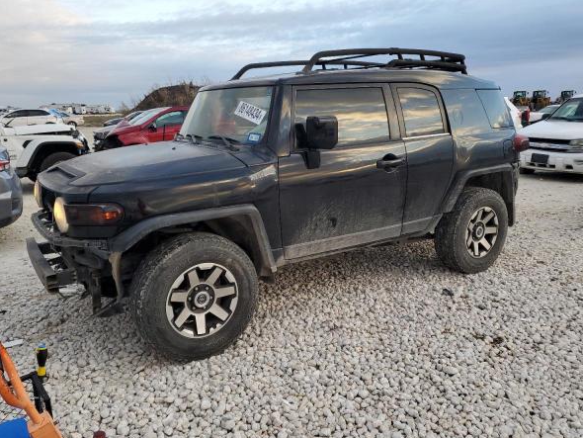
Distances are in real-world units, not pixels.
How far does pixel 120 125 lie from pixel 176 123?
180 cm

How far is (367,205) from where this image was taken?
13.1 feet

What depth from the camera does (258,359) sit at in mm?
3413

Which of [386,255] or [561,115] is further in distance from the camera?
[561,115]

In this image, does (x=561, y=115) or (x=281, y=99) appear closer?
(x=281, y=99)

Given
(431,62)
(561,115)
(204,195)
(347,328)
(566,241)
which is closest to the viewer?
(204,195)

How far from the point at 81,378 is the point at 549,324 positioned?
3451mm

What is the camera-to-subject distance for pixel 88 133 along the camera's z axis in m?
29.7

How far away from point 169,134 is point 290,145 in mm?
9045

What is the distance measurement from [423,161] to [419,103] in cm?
53

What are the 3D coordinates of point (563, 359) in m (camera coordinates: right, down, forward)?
(1.84, 0.95, 3.37)

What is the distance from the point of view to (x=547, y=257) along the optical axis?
5367mm

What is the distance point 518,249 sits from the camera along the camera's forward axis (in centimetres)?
565

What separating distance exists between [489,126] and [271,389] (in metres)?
3.29

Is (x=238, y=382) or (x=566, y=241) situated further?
(x=566, y=241)

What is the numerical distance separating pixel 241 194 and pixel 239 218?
0.56ft

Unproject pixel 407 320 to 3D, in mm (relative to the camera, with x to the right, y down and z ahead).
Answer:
(923, 810, 3940)

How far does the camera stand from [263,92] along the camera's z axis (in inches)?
150

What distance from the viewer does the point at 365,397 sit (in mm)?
2980

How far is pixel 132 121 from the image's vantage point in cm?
1330

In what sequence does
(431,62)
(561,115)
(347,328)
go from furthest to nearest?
(561,115), (431,62), (347,328)

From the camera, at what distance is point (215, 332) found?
131 inches

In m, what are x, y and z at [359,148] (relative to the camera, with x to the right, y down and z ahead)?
(0.53, -0.55, 3.90)
